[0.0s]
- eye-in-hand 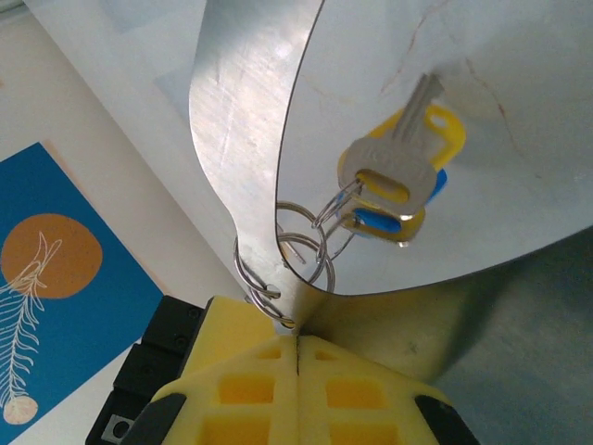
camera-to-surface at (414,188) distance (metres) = 0.095
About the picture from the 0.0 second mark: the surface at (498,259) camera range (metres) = 0.142
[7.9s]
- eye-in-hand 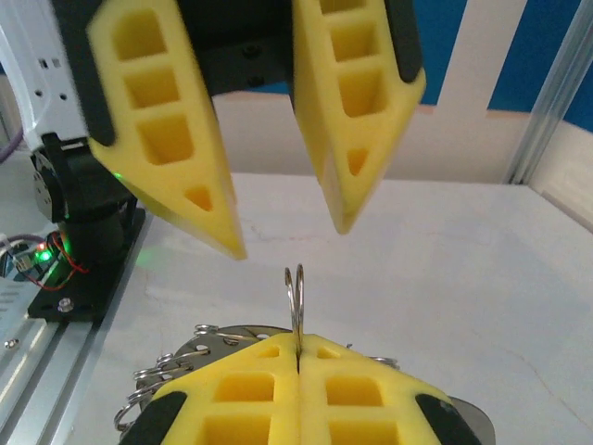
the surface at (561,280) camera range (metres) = 0.481
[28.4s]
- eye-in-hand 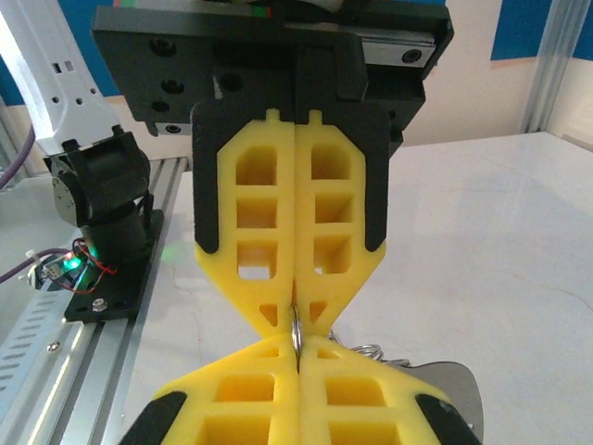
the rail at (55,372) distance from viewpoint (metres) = 0.303
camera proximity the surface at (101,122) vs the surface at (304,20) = surface at (304,20)
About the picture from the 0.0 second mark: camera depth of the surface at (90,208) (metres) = 0.698
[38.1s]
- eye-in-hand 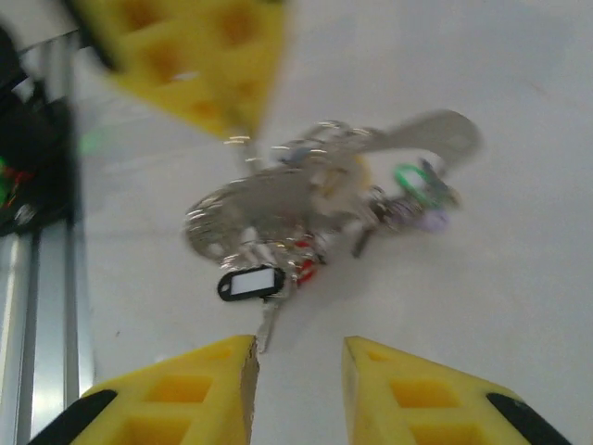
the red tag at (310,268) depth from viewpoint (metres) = 0.245
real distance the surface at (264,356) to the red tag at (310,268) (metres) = 0.064
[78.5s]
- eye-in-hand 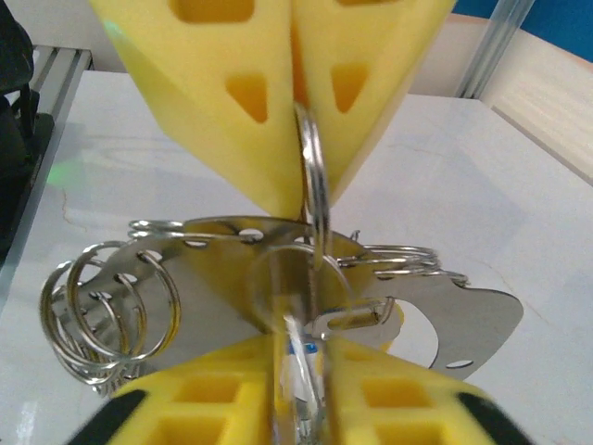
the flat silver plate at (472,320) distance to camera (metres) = 0.113
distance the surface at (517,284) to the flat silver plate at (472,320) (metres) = 0.287
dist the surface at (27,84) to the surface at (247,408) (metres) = 0.350
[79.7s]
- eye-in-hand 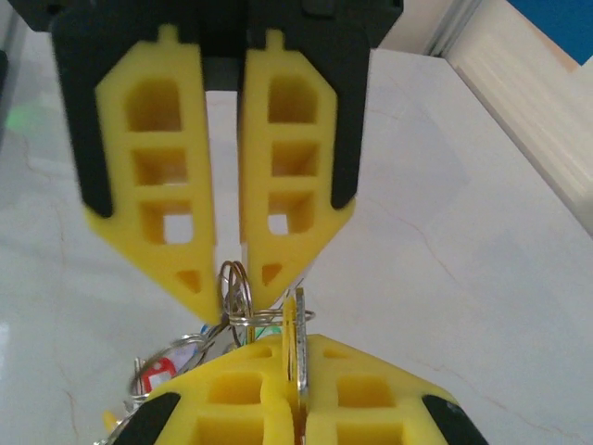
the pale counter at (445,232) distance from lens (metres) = 0.429
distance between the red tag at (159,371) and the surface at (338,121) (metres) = 0.234
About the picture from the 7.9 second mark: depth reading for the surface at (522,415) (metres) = 0.313
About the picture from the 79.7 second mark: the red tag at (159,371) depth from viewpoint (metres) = 0.250
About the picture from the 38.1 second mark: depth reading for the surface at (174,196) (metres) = 0.311
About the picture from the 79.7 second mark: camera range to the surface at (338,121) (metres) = 0.081
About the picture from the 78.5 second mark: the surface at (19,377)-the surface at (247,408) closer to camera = surface at (247,408)
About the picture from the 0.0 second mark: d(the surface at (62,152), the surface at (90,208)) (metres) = 0.116
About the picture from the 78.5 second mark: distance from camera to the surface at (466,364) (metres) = 0.128
